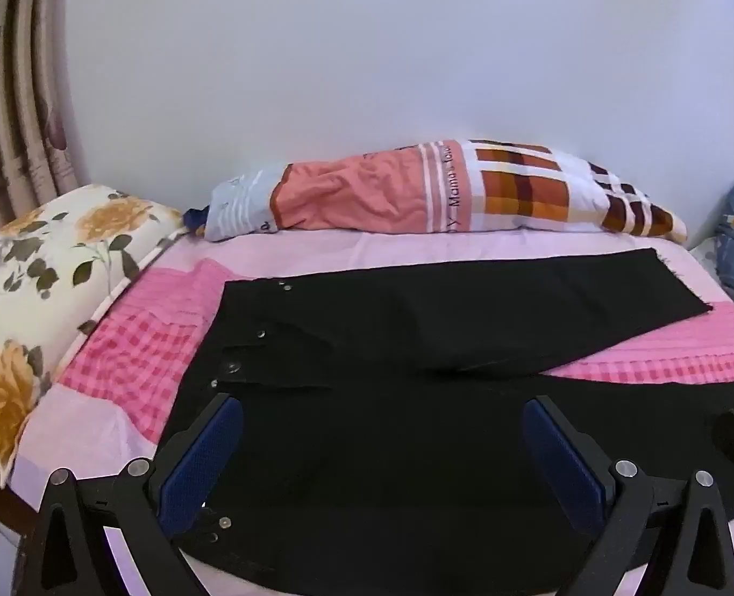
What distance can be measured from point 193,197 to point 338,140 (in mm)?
408

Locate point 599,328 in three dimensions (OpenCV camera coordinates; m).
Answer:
(0.295, 0.038, 0.347)

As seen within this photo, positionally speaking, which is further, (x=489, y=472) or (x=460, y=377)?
(x=460, y=377)

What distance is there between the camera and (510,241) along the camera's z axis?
53.1 cm

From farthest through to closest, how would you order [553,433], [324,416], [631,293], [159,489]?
1. [631,293]
2. [324,416]
3. [553,433]
4. [159,489]

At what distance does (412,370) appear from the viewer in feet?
1.045

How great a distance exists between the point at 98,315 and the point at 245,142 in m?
0.476

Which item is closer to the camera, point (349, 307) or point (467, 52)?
point (349, 307)

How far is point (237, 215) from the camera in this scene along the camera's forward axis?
0.581 meters

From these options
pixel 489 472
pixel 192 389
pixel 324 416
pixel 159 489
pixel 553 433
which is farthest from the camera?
pixel 192 389

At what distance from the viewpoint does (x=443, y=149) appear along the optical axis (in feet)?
1.834

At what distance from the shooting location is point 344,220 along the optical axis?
1.928 feet

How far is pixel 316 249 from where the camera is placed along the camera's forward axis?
1.793ft

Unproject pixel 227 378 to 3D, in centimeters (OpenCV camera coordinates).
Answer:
(-14.9, 8.5, 32.5)

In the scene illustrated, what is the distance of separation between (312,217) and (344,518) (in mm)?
510

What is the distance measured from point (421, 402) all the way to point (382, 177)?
414mm

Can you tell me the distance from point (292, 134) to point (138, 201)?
14.80 inches

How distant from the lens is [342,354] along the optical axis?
343 mm

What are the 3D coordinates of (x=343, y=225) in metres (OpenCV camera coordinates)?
(-0.043, -0.130, 0.592)

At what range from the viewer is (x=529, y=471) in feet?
0.742

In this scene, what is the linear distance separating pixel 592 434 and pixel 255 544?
0.307 m

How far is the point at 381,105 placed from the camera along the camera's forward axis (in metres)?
0.584

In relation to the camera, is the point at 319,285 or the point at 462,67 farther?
the point at 462,67
